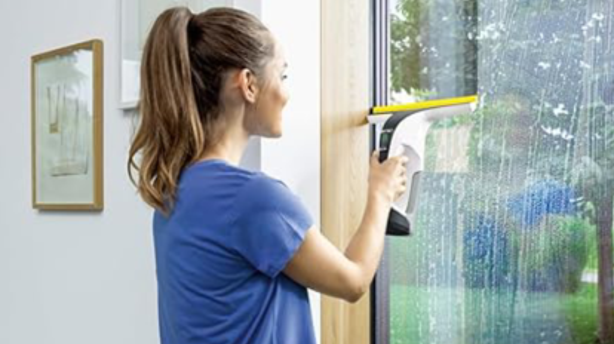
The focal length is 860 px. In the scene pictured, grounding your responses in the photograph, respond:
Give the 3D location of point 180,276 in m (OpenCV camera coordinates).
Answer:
(-0.18, 0.14, 1.20)

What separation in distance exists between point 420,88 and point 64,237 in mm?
848

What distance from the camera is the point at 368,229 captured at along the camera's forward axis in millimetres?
1203

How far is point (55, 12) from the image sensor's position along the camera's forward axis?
1848mm

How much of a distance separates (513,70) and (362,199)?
1.10 feet

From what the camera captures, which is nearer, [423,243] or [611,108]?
[611,108]

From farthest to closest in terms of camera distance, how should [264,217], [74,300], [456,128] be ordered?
[74,300]
[456,128]
[264,217]

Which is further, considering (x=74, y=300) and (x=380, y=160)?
(x=74, y=300)

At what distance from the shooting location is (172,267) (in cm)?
121

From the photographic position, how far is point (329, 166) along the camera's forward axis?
4.64 ft

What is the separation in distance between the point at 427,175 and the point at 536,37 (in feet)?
0.94

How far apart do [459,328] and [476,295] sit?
0.21 ft

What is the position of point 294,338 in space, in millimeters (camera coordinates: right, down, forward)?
(-17, 229, 1187)

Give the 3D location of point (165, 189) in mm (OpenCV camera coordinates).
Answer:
(-196, 24, 1198)

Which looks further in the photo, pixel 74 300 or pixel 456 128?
pixel 74 300

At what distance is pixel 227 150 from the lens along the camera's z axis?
4.05 feet

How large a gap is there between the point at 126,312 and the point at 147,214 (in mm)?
202

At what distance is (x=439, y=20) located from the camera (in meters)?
1.38

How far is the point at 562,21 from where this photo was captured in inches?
47.8

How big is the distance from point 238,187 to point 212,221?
0.06 m

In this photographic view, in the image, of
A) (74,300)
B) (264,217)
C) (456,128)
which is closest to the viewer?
(264,217)

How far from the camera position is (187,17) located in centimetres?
121

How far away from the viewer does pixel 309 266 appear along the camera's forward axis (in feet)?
3.70
